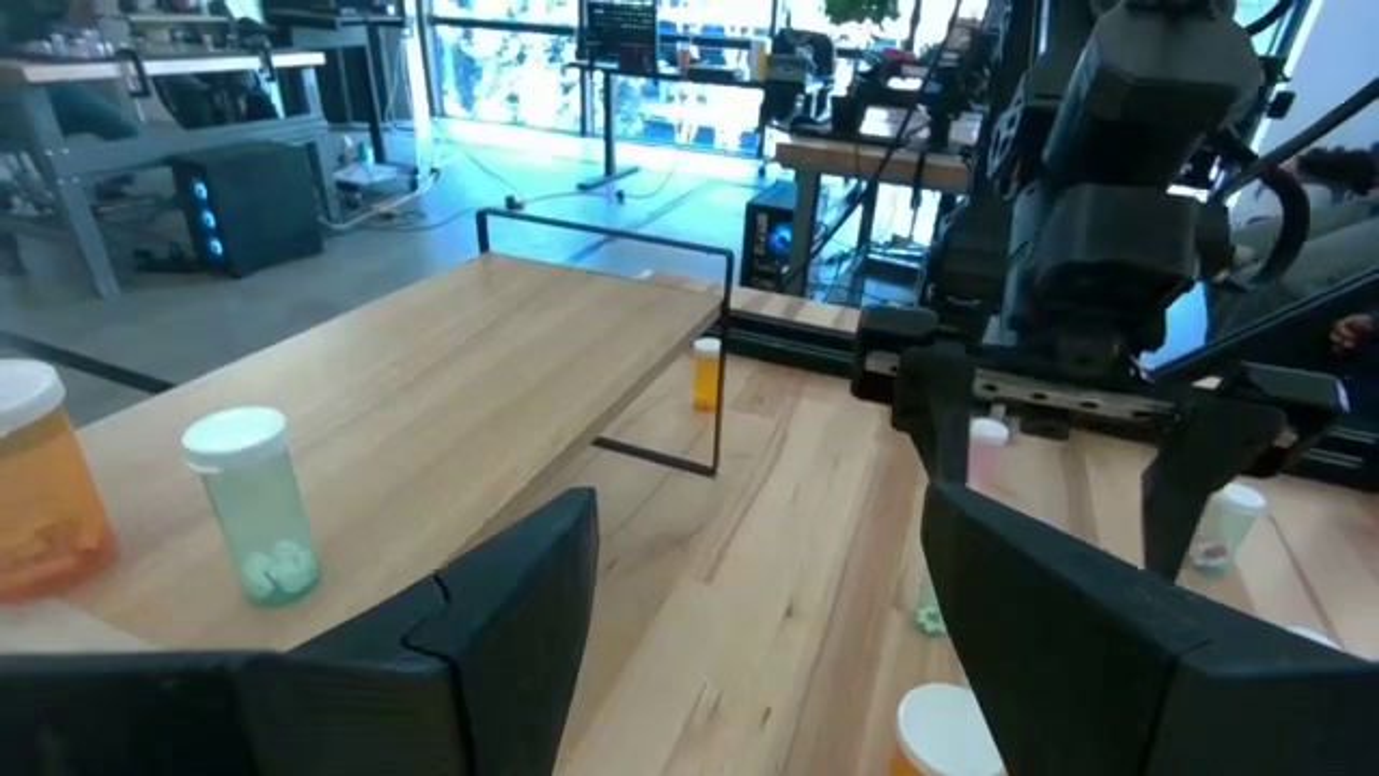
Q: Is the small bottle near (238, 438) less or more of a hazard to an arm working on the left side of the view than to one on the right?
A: More
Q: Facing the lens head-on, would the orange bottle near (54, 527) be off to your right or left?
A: Right
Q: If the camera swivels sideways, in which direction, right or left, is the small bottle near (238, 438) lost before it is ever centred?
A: Right
